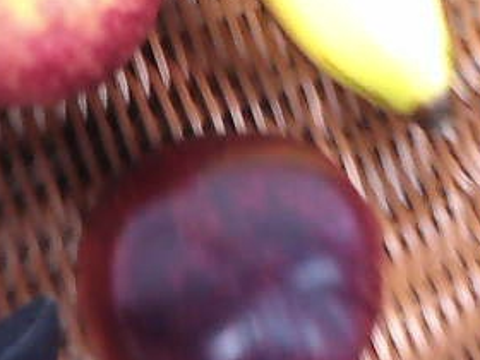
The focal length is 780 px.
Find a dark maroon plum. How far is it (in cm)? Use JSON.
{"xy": [232, 282], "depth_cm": 13.4}
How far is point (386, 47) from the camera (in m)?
0.17
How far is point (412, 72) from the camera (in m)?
0.17
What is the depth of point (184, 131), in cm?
19.7
